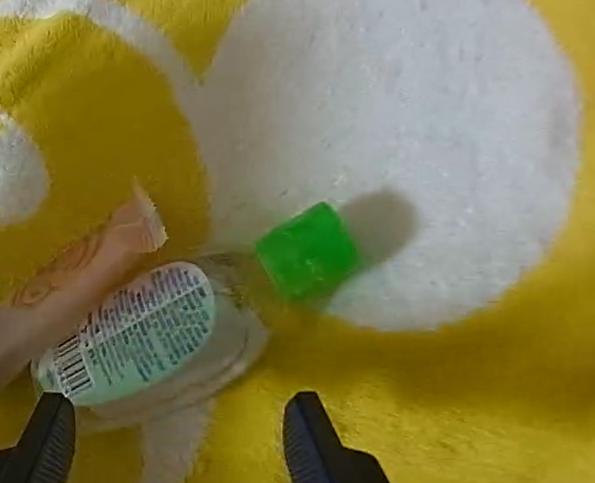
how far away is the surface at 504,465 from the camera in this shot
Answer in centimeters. 13.2 centimeters
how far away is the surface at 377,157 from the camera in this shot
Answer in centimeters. 16.9 centimeters
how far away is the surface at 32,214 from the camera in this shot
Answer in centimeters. 18.0 centimeters
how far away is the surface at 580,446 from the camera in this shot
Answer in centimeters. 13.0 centimeters
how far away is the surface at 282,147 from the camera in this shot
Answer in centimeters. 17.6 centimeters
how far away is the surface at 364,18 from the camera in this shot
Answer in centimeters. 18.8 centimeters
